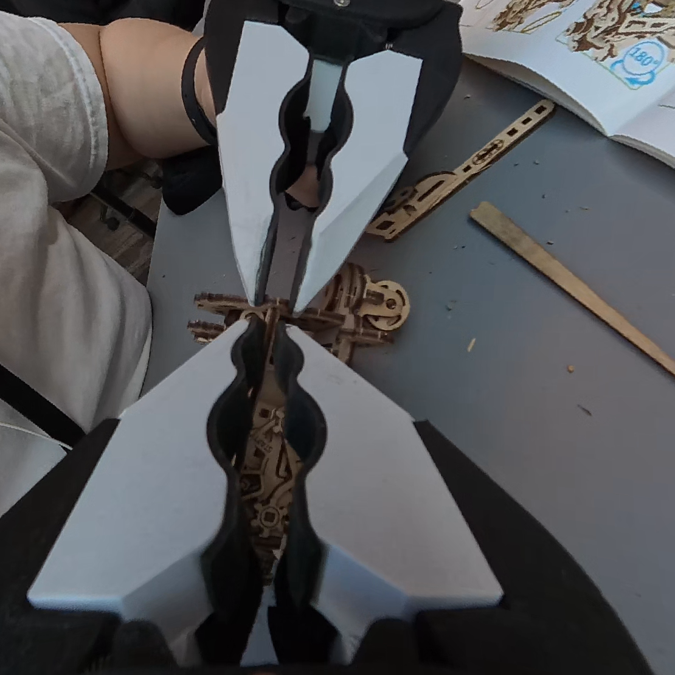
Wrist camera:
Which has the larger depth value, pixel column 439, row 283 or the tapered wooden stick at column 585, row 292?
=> pixel column 439, row 283
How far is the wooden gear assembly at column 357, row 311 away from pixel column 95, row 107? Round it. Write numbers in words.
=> thirty centimetres
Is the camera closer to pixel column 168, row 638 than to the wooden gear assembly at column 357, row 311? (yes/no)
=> yes
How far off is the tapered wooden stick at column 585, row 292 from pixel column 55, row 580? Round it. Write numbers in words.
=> sixteen centimetres
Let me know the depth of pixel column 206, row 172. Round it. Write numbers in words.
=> thirty-seven centimetres
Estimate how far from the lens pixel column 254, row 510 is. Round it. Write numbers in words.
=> fifteen centimetres
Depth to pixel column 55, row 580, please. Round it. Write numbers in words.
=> six centimetres
